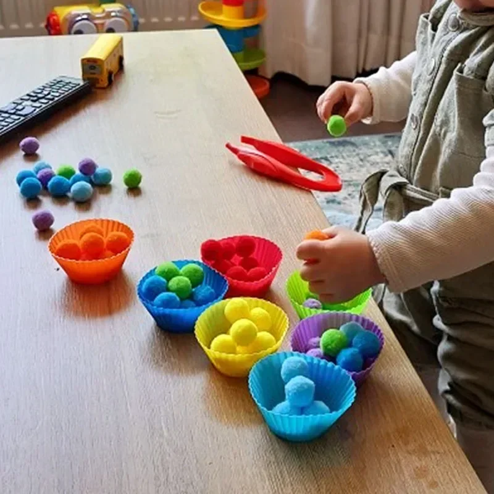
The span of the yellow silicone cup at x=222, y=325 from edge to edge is 2.7 in.
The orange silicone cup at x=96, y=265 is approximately 2.5 in in width.
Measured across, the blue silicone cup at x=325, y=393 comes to 3.0 in.
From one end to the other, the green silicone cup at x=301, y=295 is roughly 2.5 in.
